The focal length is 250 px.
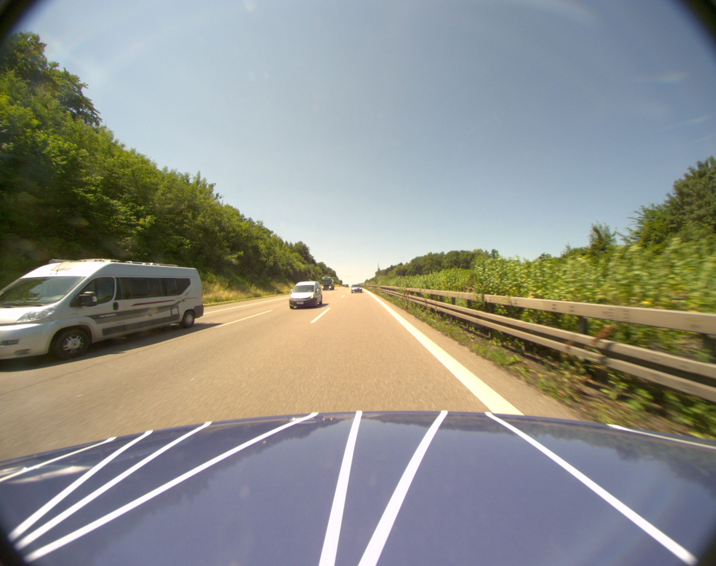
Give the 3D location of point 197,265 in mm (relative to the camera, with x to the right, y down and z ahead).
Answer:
(-21721, -2760, 33819)

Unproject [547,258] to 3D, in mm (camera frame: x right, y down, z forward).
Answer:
(27712, -3966, 36969)

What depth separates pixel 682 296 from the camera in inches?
157

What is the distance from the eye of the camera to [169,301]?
8.94 meters

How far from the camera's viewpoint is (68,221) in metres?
18.5

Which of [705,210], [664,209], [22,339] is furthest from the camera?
[664,209]

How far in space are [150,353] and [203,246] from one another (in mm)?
33517

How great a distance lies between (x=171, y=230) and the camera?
30858 mm

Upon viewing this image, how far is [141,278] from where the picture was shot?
7.99 m

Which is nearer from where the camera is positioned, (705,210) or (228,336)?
(228,336)

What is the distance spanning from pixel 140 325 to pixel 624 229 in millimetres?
38100

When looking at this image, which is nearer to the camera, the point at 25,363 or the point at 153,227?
the point at 25,363

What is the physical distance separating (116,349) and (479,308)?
10.2 meters

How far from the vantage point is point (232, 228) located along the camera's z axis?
42786 millimetres

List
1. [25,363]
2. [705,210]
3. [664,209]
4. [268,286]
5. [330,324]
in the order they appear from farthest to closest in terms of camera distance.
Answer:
[268,286], [664,209], [705,210], [330,324], [25,363]

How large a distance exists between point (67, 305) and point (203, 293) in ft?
16.4

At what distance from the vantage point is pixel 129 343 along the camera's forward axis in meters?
8.07

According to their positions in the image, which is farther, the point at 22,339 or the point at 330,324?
the point at 330,324

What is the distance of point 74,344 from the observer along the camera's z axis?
5961 millimetres

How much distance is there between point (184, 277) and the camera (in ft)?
32.5

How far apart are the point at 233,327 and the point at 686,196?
34.0m

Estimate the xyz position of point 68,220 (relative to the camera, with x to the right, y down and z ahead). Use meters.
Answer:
(-21.66, -4.87, 18.68)

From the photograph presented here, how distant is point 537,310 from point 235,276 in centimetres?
4186
